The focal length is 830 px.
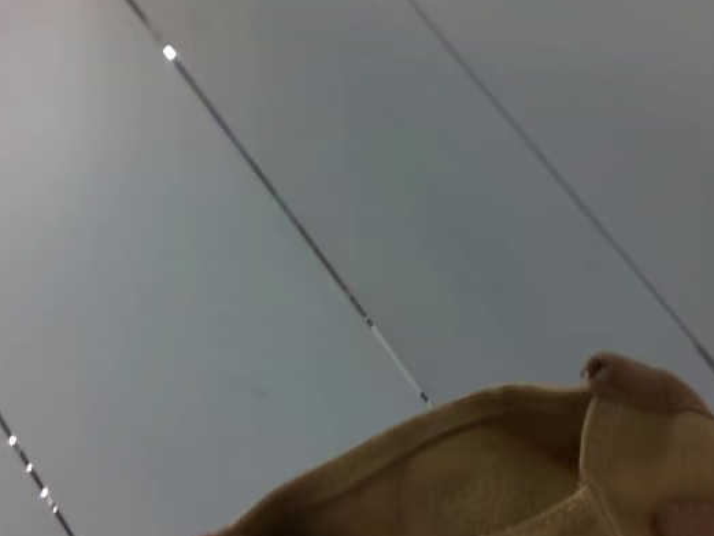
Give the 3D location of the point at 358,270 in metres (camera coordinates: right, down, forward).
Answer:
(0.002, 0.003, 1.004)

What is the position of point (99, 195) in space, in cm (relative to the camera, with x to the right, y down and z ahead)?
(-31.1, -8.8, 101.1)

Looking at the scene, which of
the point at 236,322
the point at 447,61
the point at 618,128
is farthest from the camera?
the point at 236,322

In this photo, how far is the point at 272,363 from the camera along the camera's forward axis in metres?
0.97

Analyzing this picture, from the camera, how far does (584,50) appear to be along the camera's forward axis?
0.61 m

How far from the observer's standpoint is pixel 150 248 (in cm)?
99.6

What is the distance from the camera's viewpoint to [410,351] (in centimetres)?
99.0

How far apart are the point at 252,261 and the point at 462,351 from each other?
0.29 meters

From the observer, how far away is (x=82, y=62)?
1.10 metres

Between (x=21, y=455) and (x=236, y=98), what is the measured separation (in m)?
0.49

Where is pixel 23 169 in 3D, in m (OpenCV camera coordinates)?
(-0.395, -0.117, 0.997)

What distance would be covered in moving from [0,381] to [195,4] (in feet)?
1.63

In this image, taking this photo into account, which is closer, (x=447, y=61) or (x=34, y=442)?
(x=447, y=61)

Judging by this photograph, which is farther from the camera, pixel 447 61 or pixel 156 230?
pixel 156 230

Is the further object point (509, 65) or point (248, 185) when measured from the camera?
point (248, 185)

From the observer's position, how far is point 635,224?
25.25 inches

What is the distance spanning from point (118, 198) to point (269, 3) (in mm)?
303

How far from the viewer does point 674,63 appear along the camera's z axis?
0.56 meters

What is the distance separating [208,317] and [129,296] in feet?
0.30

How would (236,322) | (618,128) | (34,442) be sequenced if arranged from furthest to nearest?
(236,322), (34,442), (618,128)

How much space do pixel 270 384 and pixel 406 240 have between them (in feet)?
0.77

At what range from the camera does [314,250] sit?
3.442 ft

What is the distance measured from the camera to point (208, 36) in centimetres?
103.4
